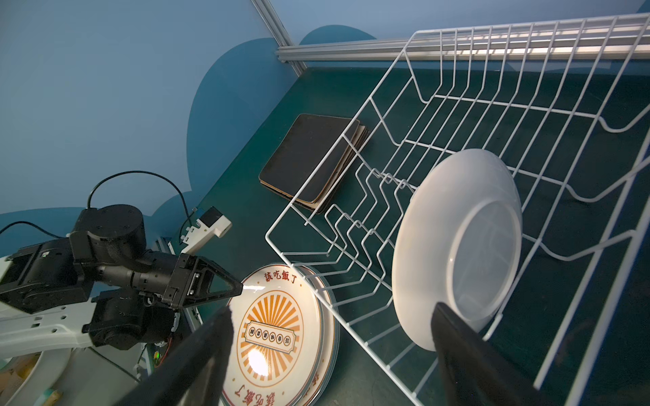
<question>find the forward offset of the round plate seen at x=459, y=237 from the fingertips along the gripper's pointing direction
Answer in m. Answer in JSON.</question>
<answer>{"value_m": 0.099}</answer>
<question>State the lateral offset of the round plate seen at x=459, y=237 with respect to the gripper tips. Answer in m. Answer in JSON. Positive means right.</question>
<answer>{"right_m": 0.115}</answer>
